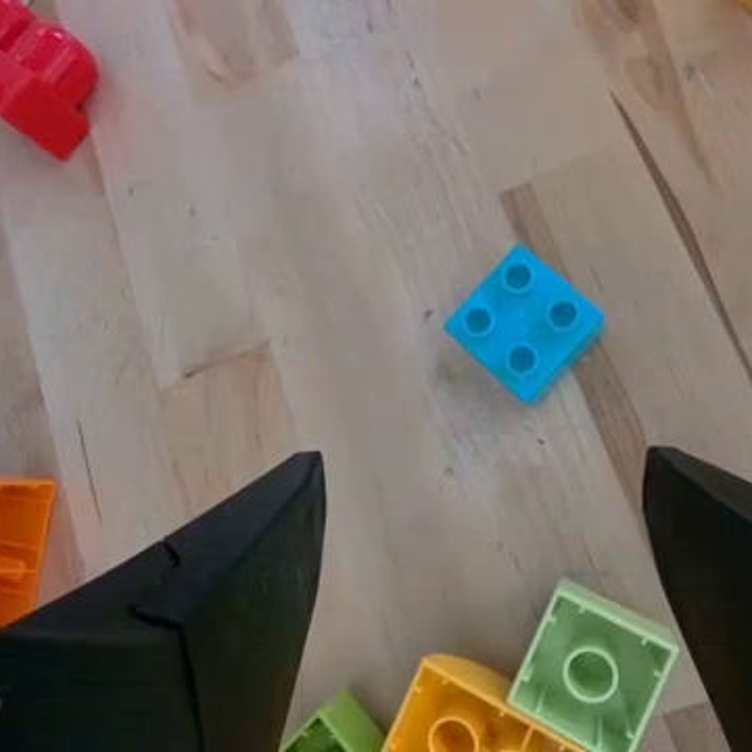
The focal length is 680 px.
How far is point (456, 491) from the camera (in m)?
0.204
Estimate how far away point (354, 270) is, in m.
0.223
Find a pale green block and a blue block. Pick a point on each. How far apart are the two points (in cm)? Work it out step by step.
Pale green block: pixel (596, 667), depth ≈ 16.8 cm
Blue block: pixel (527, 324), depth ≈ 18.4 cm
Offset across the image ≈ 8.8 cm
Depth offset = 18.4 − 16.8 = 1.6 cm
Distance = √(offset across the image² + depth offset²) = √(8.8² + 1.6²) = 8.9 cm
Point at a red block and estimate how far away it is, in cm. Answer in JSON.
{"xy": [3, 53], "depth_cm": 23.7}
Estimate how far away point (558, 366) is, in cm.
18.2
